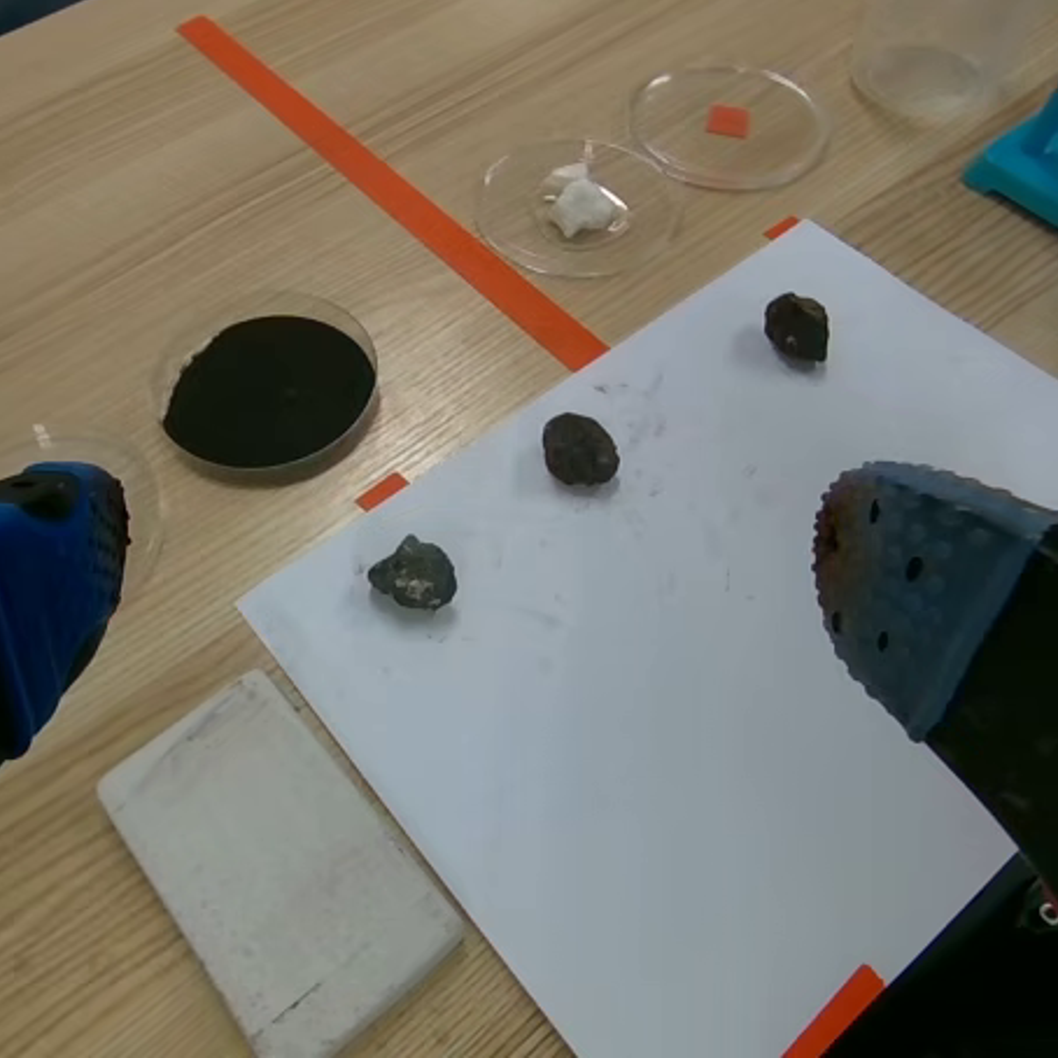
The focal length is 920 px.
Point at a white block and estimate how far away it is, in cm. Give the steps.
Pixel: (276, 851)
Edge pixels: (172, 725), (379, 1015)
Apparent span = √((379 - 172)² + (1015 - 725)²) = 356 px
True span ≈ 10.1 cm
Depth = focal length · true span / apparent span = 920 · 10.1 / 356 = 26.1 cm
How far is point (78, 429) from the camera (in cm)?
36.1
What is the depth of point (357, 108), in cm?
45.9
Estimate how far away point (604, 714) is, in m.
0.287
